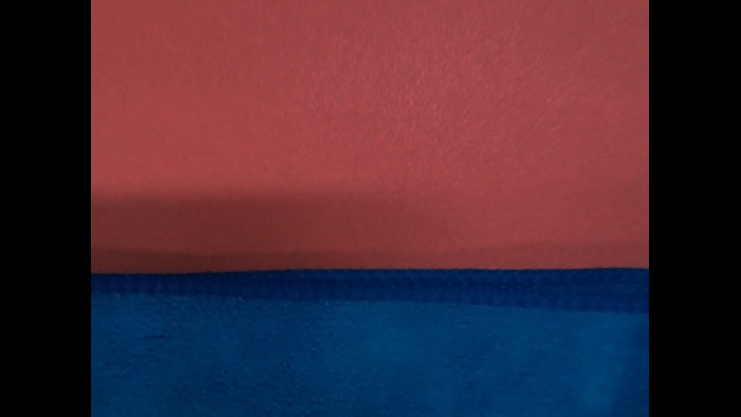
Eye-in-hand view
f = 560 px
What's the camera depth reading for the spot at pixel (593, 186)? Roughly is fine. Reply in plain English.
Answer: The spot at pixel (593, 186) lies at roughly 160 millimetres from the camera.
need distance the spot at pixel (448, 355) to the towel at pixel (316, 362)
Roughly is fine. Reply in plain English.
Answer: distance from the spot at pixel (448, 355) to the towel at pixel (316, 362) is roughly 37 millimetres
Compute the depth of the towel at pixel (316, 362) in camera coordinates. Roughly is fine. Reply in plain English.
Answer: The towel at pixel (316, 362) lies at roughly 152 millimetres from the camera.
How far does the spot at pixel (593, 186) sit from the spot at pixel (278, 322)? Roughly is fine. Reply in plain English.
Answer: The Euclidean distance from the spot at pixel (278, 322) to the spot at pixel (593, 186) measures 94 millimetres.
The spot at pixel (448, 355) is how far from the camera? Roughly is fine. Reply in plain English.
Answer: From the look of it, the spot at pixel (448, 355) is 155 millimetres from the camera.
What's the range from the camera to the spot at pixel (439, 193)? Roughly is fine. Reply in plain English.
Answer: From the lens, the spot at pixel (439, 193) is about 157 millimetres away.
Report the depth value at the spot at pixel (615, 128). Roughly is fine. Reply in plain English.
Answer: The estimated depth of the spot at pixel (615, 128) from the camera is 159 millimetres.
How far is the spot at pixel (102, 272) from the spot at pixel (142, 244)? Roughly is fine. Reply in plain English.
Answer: distance from the spot at pixel (102, 272) to the spot at pixel (142, 244) is roughly 15 millimetres
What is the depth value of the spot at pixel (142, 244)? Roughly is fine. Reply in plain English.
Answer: From the look of it, the spot at pixel (142, 244) is 152 millimetres from the camera.
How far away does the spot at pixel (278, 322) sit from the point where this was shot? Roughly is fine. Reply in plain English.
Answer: The spot at pixel (278, 322) sits 151 millimetres from the camera.
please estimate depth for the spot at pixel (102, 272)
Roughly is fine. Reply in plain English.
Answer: From the lens, the spot at pixel (102, 272) is about 152 millimetres away.
